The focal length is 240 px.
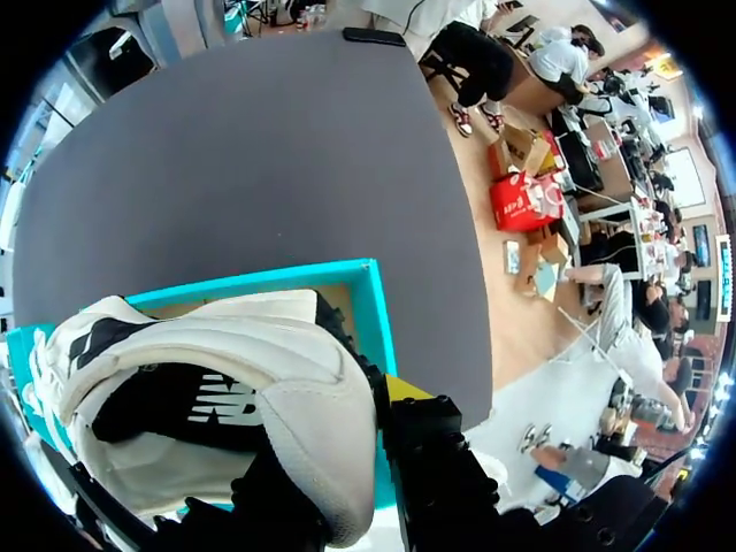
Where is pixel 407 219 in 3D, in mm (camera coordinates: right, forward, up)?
(66, 372, 98)

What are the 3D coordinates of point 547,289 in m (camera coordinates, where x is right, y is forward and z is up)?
(1.121, 1.194, -0.047)

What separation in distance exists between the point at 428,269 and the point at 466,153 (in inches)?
51.67

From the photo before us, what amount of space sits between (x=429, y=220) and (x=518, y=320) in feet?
4.308

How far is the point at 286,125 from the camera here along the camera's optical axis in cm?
33.7

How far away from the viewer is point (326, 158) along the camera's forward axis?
0.348 meters

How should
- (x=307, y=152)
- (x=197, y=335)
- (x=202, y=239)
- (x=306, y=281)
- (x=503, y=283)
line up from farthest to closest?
(x=503, y=283) → (x=307, y=152) → (x=202, y=239) → (x=306, y=281) → (x=197, y=335)

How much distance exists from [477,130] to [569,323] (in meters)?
1.683

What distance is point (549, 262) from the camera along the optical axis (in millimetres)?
1204

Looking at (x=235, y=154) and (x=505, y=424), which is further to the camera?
(x=505, y=424)

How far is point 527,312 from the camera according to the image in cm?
133.5

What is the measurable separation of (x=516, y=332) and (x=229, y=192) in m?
1.598

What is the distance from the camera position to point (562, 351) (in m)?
1.444

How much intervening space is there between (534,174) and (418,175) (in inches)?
50.73

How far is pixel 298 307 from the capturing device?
11.4cm

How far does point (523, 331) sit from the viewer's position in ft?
4.338

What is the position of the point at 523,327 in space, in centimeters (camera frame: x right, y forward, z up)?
(102.5, 132.3, -29.6)

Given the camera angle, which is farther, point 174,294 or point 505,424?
point 505,424

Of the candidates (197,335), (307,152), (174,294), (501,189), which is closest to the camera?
(197,335)

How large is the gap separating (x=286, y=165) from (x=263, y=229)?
110 millimetres

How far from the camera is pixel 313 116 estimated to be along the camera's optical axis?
0.347 metres

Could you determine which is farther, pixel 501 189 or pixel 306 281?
pixel 501 189

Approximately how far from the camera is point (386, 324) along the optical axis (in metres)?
0.209
